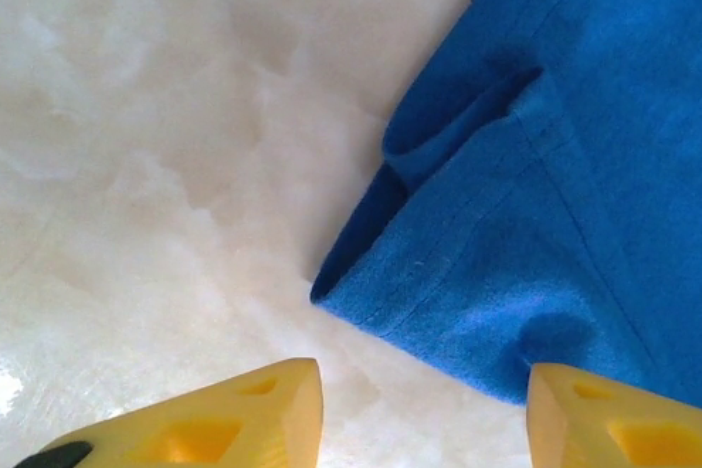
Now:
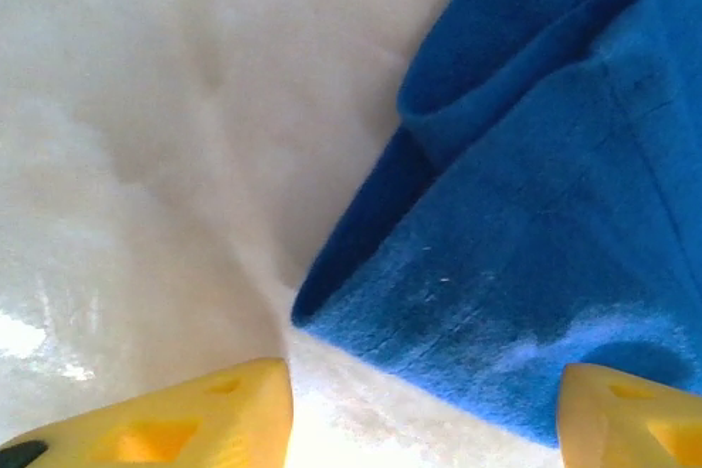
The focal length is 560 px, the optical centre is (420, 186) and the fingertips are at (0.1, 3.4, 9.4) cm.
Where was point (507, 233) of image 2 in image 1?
[459, 232]
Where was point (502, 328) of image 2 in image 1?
[458, 299]
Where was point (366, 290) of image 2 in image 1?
[365, 273]
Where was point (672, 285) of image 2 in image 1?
[579, 271]
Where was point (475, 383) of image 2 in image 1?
[441, 342]
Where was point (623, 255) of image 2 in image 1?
[540, 248]
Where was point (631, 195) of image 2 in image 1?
[545, 207]
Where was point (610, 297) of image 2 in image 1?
[531, 277]
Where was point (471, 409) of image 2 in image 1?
[439, 364]
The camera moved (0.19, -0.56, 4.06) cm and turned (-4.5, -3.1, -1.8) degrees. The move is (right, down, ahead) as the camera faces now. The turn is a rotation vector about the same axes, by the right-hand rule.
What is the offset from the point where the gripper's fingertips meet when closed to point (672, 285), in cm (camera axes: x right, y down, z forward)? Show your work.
Match in image 1: (579, 271)
Lens distortion: small
Corrected for the turn = (579, 271) rotated by (4.5, 3.1, 1.8) degrees = (609, 233)
Parallax in x = 609 − 672 = -63 px
Pixels from centre = 609 − 420 = 189 px
Depth = (focal length × move right − pixels from centre × move ahead) ÷ parallax = (560 × 0.19 − 189 × 4.06) ÷ (-63) = (106.4 − 767.34) ÷ (-63) = -660.94 ÷ (-63) = 10.5 cm
Right of the camera = (x − centre x) × depth ÷ focal length = (672 − 420) × 10.5 ÷ 560 = 4.7 cm
Down from the camera = (y − centre y) × depth ÷ focal length = (285 − 186) × 10.5 ÷ 560 = 1.9 cm
Offset = (right, down, depth) − fingertips = (4.7, 1.9, 10.5) − (0.1, 3.4, 9.4) = (4.6, -1.5, 1.1) cm
Between the fingers? no
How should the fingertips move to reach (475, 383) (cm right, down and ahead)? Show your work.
Match in image 1: (441, 342)
Lens distortion: small
Corrected for the turn = (441, 342) rotated by (4.5, 3.1, 1.8) degrees = (467, 297)
Parallax in y = 297 − 383 = -86 px
Pixels from centre = 297 − 186 = 111 px
Depth = (focal length × move down − pixels from centre × move ahead) ÷ parallax = (560 × (-0.56) − 111 × 4.06) ÷ (-86) = (-313.6 − 450.66) ÷ (-86) = -764.26 ÷ (-86) = 8.9 cm
Right of the camera = (x − centre x) × depth ÷ focal length = (475 − 420) × 8.9 ÷ 560 = 0.9 cm
Down from the camera = (y − centre y) × depth ÷ focal length = (383 − 186) × 8.9 ÷ 560 = 3.1 cm
Offset = (right, down, depth) − fingertips = (0.9, 3.1, 8.9) − (0.1, 3.4, 9.4) = (0.8, -0.3, -0.5) cm
Between the fingers? yes
